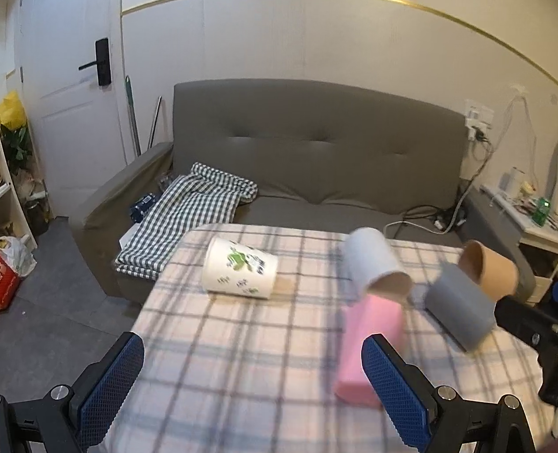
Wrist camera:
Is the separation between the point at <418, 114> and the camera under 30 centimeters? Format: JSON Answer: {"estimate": false}
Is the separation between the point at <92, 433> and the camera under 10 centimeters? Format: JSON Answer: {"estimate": true}
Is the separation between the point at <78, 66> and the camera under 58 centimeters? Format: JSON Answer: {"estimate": false}
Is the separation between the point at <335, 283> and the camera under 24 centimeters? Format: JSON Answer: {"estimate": false}
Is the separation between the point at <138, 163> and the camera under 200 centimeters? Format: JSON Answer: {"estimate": true}
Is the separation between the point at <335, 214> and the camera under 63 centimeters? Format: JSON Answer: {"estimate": false}
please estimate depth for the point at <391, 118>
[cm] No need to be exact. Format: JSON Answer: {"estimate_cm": 88}
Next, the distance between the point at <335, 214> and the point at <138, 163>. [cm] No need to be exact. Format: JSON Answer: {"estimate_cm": 75}
